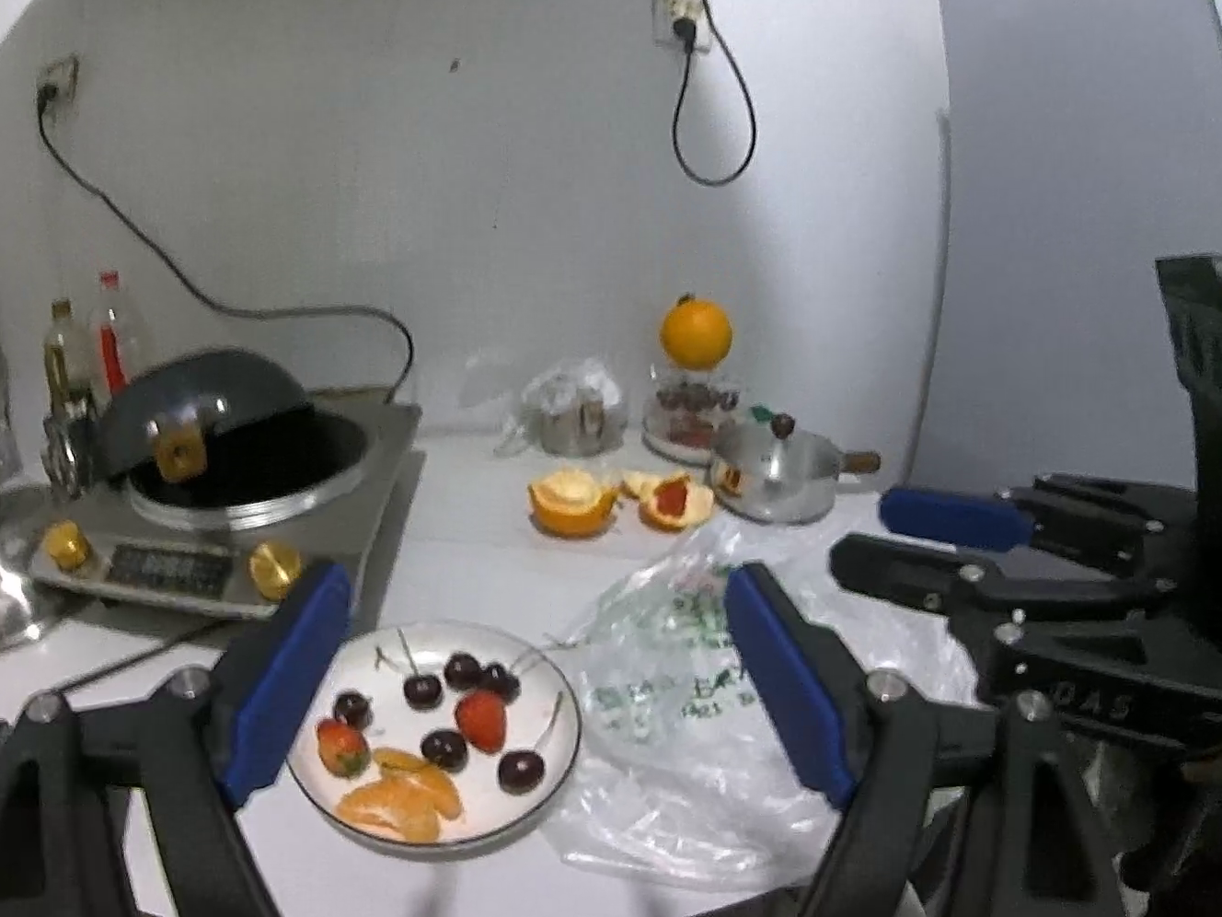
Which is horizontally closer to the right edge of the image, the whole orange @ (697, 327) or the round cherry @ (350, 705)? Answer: the whole orange
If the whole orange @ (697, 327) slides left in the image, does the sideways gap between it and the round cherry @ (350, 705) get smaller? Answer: yes
